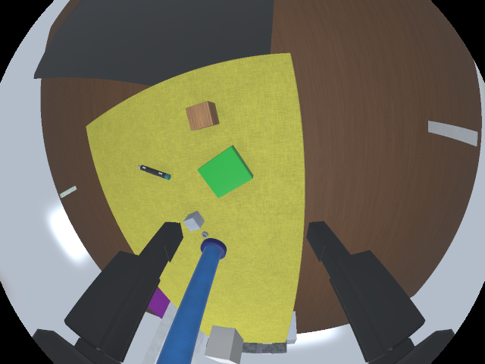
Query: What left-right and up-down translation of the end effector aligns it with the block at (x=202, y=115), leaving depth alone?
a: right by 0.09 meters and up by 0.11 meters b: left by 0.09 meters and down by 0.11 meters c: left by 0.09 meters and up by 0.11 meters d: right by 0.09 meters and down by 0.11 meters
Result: c
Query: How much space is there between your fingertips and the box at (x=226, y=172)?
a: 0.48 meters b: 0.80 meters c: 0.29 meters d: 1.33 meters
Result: c
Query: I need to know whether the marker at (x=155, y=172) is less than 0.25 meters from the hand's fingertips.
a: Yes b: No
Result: b
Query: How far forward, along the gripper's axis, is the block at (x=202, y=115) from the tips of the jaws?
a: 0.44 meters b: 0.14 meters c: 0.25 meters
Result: c
